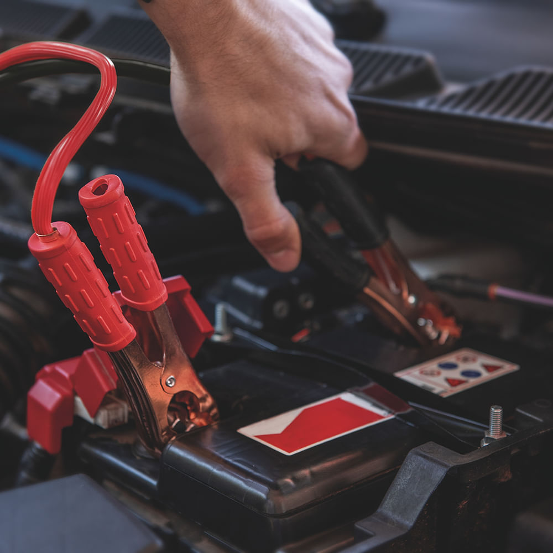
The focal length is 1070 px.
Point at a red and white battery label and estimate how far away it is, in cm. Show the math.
Pixel: (316, 423)
Edges: (240, 433), (390, 413)
Apparent size = √((390 − 240)² + (433 − 413)²) = 151 px
Real size ≈ 9.3 cm
Depth = focal length × real size / apparent size = 1070 × 9.3 / 151 = 65.9 cm
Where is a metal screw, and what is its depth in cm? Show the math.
Pixel: (494, 426)
Edges: (487, 444), (500, 405)
Apparent size = √((500 − 487)² + (444 − 405)²) = 41 px
Real size ≈ 2.4 cm
Depth = focal length × real size / apparent size = 1070 × 2.4 / 41 = 62.6 cm
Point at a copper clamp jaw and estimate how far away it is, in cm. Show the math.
Pixel: (161, 382)
Edges: (141, 311), (176, 435)
Apparent size = √((176 − 141)² + (435 − 311)²) = 129 px
Real size ≈ 7.8 cm
Depth = focal length × real size / apparent size = 1070 × 7.8 / 129 = 64.7 cm
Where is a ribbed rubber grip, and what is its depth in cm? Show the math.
Pixel: (123, 242)
Edges: (95, 179), (152, 309)
Apparent size = √((152 − 95)² + (309 − 179)²) = 142 px
Real size ≈ 7.9 cm
Depth = focal length × real size / apparent size = 1070 × 7.9 / 142 = 59.5 cm
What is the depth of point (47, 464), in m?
0.732
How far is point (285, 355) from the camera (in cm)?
74.3
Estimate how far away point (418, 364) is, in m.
0.758
